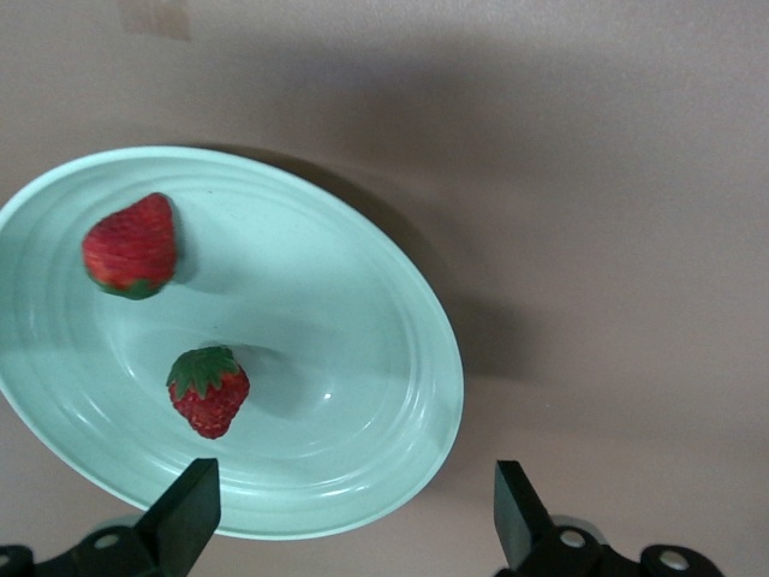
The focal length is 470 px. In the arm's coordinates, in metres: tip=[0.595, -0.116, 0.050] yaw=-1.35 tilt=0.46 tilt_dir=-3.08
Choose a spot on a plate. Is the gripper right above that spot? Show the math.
Plate: pixel (334, 325)
Going straight down, the gripper lands at: (373, 373)
Gap right in the picture ≈ -0.016 m
Gap up in the picture ≈ 0.023 m
Picture right, in the arm's axes = (cos(yaw), sin(yaw)) = (cos(-1.35), sin(-1.35)) = (0.219, -0.976)
Picture up, in the arm's axes = (-sin(yaw), cos(yaw)) = (0.976, 0.219)
Move = gap right * picture right + gap up * picture up = -0.016 * (0.219, -0.976) + 0.023 * (0.976, 0.219) = (0.019, 0.021) m
Target = tip + move = (0.595, -0.116) + (0.019, 0.021) = (0.614, -0.095) m
Distance to move = sqrt(0.019^2 + 0.021^2) = 0.028 m
Lined up (within 0.02 m)? 0.028 >= 0.02, so no
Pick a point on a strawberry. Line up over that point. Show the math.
Strawberry: pixel (129, 247)
Going straight down, the gripper lands at: (373, 373)
Gap right in the picture ≈ -0.086 m
Gap up in the picture ≈ 0.066 m
Picture right, in the arm's axes = (cos(yaw), sin(yaw)) = (cos(-1.35), sin(-1.35)) = (0.219, -0.976)
Picture up, in the arm's axes = (-sin(yaw), cos(yaw)) = (0.976, 0.219)
Move = gap right * picture right + gap up * picture up = -0.086 * (0.219, -0.976) + 0.066 * (0.976, 0.219) = (0.046, 0.098) m
Target = tip + move = (0.595, -0.116) + (0.046, 0.098) = (0.641, -0.018) m
Distance to move = sqrt(0.046^2 + 0.098^2) = 0.108 m
Already lined up (within 0.02 m)? 0.108 >= 0.02, so no
